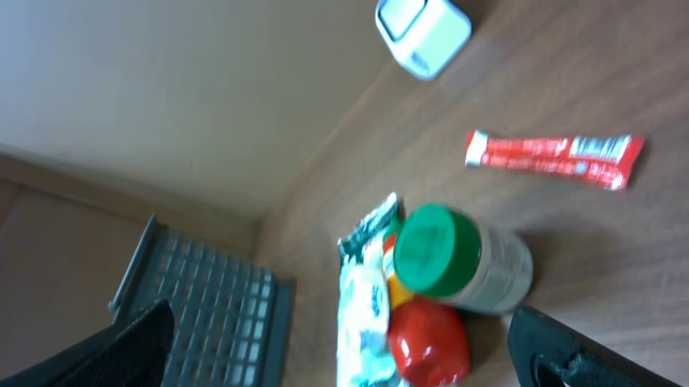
Along where the gripper points, the separation between its tips and the jar lid located at <438, 241> is 13 cm.
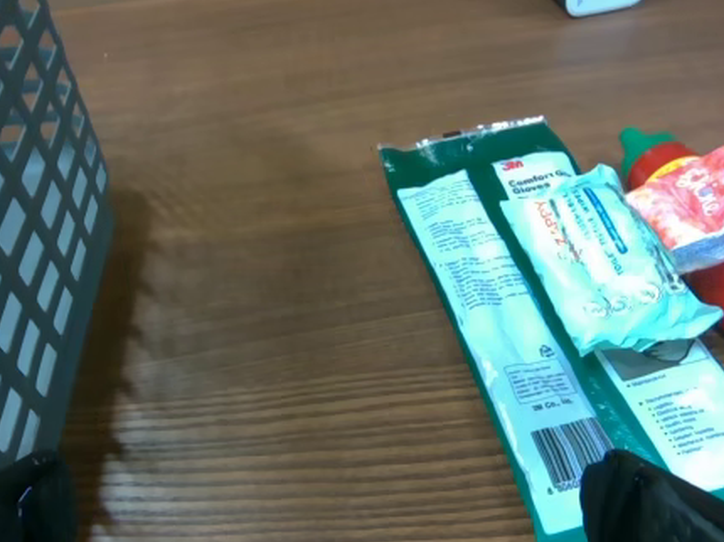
Along where the gripper points, the separation between its tips and the long green packet located at <655, 403> is 16 cm.
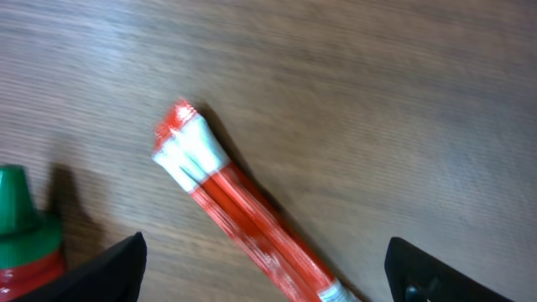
Along where the gripper points, the separation between its tips and the cylindrical container located at <32, 262> is 2 cm.
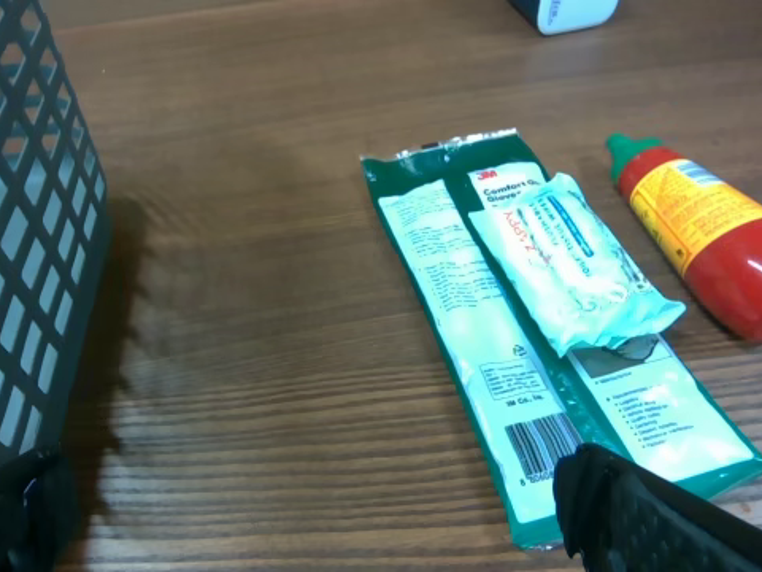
Along where the gripper points, the separation between its tips and the red bottle located at <751, 264> is 19 cm.
